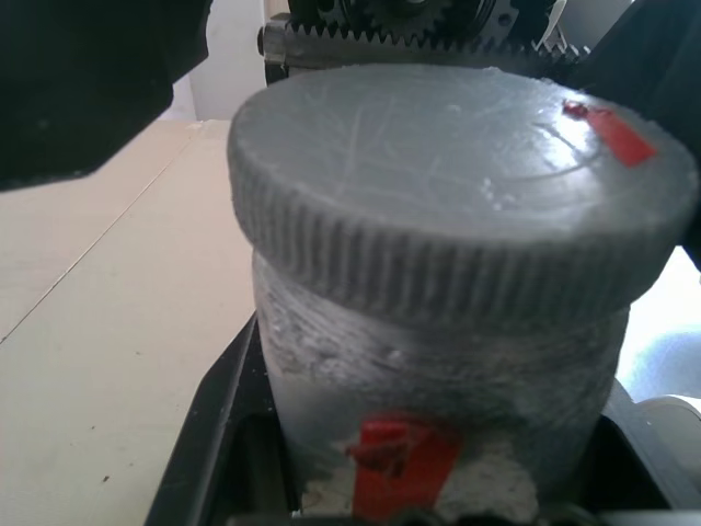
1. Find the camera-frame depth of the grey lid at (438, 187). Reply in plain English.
The range from the camera to the grey lid at (438, 187) is 51mm.
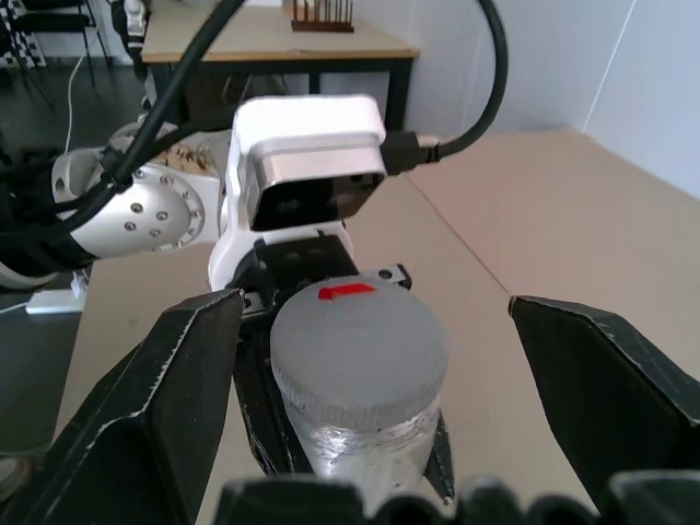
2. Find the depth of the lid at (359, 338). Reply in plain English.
The range from the camera to the lid at (359, 338) is 115mm.
